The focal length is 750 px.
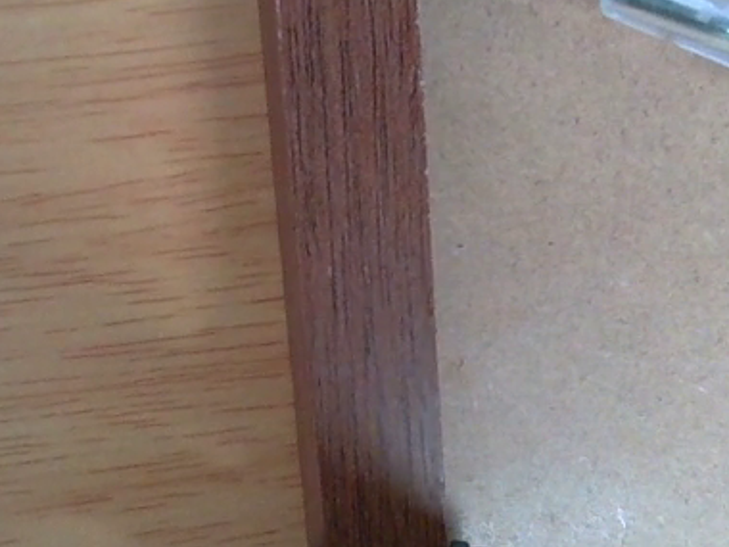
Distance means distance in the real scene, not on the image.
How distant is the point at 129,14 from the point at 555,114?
53mm

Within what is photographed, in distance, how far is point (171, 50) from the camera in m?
0.089

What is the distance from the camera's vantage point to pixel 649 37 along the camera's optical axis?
3.96 inches

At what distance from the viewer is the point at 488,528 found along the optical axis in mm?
103

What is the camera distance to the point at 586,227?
101 millimetres

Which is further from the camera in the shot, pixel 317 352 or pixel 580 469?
pixel 580 469

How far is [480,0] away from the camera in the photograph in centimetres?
9.4

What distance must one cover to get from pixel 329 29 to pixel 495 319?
0.042m

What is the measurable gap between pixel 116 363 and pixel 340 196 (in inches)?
1.36

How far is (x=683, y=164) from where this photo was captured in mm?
104

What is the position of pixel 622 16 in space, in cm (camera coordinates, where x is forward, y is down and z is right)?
(9.9, -3.3, 3.4)

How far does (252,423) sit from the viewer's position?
0.313ft

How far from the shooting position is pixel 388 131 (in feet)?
0.272

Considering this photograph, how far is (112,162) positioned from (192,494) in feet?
0.138

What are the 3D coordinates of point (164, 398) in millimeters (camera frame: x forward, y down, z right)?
(93, 15, -25)

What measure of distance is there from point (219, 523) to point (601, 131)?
72 mm

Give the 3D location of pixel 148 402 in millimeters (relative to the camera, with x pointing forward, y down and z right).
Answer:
(92, 16, -27)

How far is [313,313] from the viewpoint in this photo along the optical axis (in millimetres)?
83
